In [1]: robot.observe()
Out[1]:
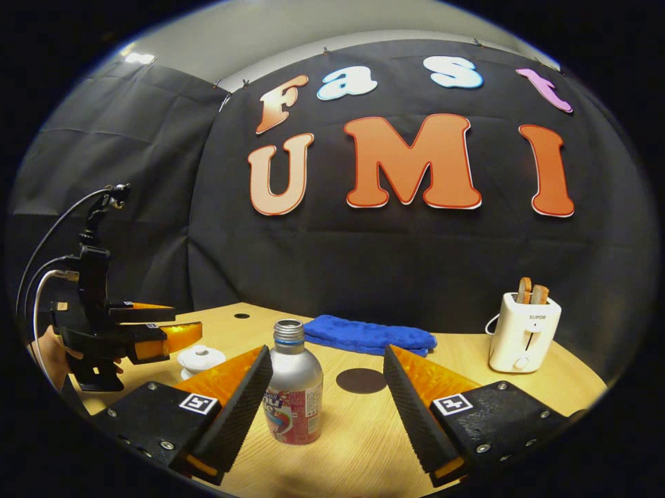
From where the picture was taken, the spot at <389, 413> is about 0.24m away.
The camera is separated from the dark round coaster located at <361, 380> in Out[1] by 0.35m.
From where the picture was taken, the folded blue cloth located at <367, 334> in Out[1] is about 0.53m away.
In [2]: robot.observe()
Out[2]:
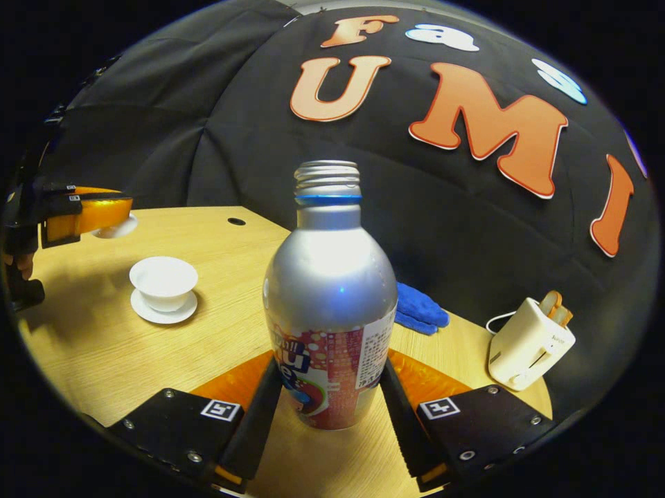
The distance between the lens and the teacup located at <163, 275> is 0.23m.
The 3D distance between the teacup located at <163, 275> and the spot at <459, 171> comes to 0.58m.
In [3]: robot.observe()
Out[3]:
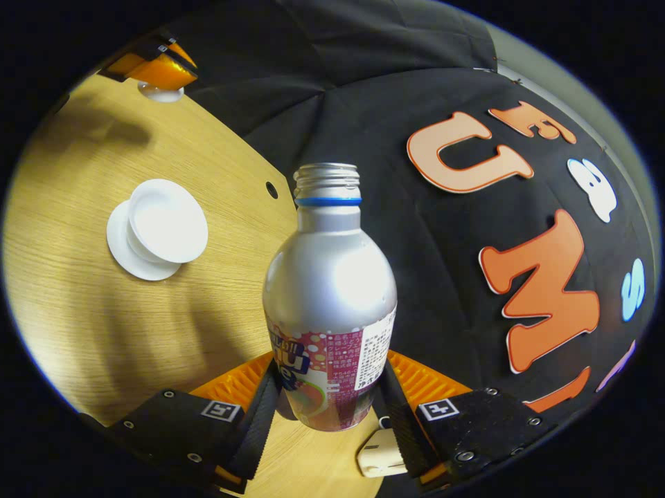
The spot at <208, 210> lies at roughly 0.33m from the camera.
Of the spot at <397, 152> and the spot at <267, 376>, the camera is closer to the spot at <267, 376>.
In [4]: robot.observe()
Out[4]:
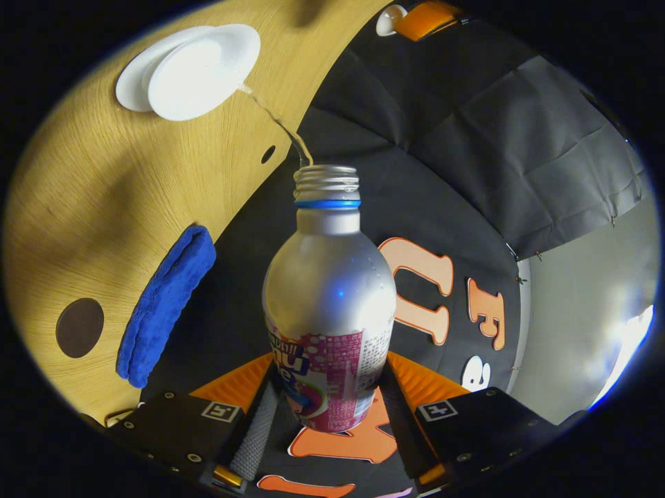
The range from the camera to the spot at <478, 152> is 0.62m.
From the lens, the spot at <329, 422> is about 0.10m away.
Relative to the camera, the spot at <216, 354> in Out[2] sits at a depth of 0.20m.
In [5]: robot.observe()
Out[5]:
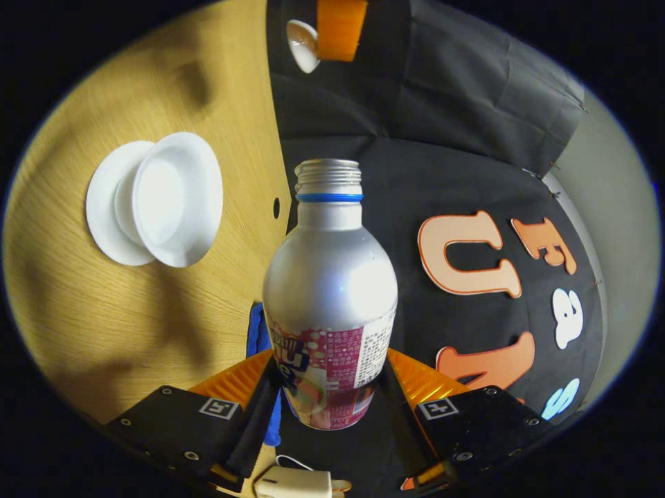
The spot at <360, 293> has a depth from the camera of 0.08m.
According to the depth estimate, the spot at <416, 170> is 0.68m from the camera.
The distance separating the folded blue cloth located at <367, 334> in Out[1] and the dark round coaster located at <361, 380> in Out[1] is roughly 0.18m.
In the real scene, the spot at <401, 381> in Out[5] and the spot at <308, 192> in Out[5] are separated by 0.11m, point to point.
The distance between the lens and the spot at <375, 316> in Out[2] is 0.08m.
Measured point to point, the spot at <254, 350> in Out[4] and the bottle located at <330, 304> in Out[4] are 0.42m apart.
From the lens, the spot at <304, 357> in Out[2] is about 0.09m away.
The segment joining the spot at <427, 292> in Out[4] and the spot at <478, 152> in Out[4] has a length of 0.62m.
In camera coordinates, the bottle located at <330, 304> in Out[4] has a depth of 0.08m.
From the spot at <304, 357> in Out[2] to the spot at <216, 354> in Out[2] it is 0.19m.
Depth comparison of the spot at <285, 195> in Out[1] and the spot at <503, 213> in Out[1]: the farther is the spot at <285, 195> in Out[1].
